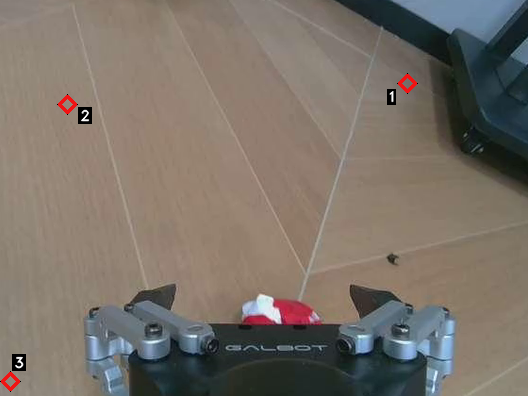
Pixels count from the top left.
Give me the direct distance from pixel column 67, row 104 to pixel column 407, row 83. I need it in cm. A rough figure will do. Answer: In the real scene, pixel column 67, row 104 and pixel column 407, row 83 are separated by 63 cm, point to point.
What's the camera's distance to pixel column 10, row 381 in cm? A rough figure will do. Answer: Pixel column 10, row 381 appears at a camera distance of 20 cm.
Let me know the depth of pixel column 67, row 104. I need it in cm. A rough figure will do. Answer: Along the camera's viewing axis, pixel column 67, row 104 is 35 cm out.
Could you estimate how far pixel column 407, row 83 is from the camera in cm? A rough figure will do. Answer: Seen from the camera, pixel column 407, row 83 lies at a depth of 74 cm.
